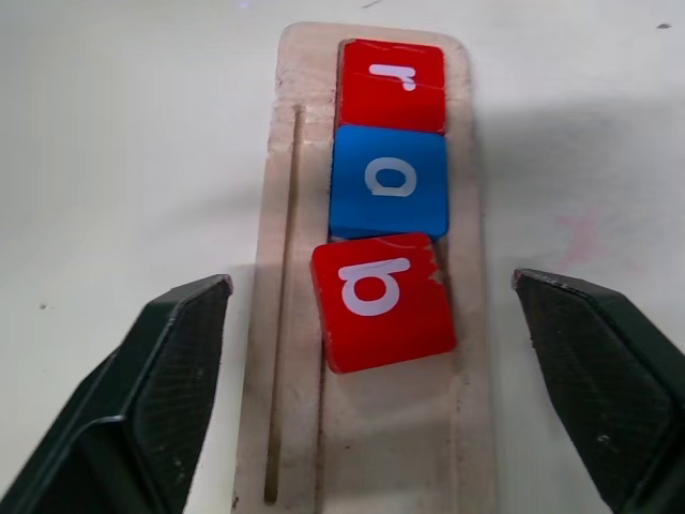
Not the pixel distance, the real one: how far is the blue block at (389, 187) from the red block at (383, 305)? No need to be exact. Tell me briefly.
Answer:
Just about 3 cm.
What width must the gripper clear to close on the blue block at (389, 187)? No need to be exact. Tell me briefly.
Answer:
Best guess: 3 cm.
Any idea how wide the red block at (383, 305) is? No need to be exact. Tell me briefly.
Answer:
Roughly 3 cm.
how far away is the blue block at (389, 187) from the camera in this shot
No need to be exact. Tell me briefly.
Answer:
Estimated at 12 cm.
